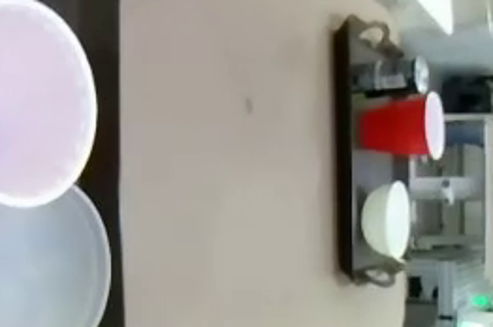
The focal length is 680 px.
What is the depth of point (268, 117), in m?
0.752
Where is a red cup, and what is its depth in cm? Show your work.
Position in the image: (405, 126)
Opposite edges: (359, 118), (443, 126)
Size in the image = √((443 − 359)² + (126 − 118)²) = 84 px
Actual size ≈ 12.5 cm
Depth = focal length × actual size ÷ size in the image = 680 × 12.5 ÷ 84 = 101.2 cm
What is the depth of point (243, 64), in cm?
70.1
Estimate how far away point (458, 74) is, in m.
4.408
